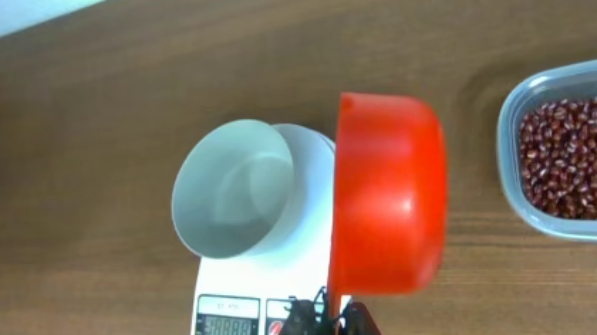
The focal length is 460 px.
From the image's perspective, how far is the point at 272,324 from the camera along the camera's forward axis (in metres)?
0.397

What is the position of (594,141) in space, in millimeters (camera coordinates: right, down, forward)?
(200, -18, 294)

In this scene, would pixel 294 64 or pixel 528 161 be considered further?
pixel 294 64

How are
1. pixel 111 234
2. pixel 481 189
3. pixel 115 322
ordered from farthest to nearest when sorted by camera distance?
pixel 111 234, pixel 115 322, pixel 481 189

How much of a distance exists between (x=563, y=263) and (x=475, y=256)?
6.3 cm

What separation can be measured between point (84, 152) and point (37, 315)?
0.205m

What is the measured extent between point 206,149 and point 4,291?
0.383 meters

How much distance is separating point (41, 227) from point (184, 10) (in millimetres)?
341

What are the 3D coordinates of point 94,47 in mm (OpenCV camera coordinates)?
(-304, -181, 713)

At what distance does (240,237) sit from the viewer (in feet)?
1.332

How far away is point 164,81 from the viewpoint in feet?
1.998

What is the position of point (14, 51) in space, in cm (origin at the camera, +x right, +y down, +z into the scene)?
(-48.4, -20.0, 82.6)

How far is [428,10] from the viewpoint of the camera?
455 mm

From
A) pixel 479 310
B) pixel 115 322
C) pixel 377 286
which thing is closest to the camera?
pixel 377 286

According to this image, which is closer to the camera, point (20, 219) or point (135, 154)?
point (135, 154)

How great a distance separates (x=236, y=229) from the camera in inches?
16.31

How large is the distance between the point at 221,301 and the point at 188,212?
88mm

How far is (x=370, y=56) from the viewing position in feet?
1.543

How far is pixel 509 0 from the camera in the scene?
16.39 inches

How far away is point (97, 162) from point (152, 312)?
8.97 inches

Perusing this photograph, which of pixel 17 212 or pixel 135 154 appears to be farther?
pixel 17 212

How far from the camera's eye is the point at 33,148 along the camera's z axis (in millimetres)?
694

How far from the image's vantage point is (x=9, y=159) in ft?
2.337
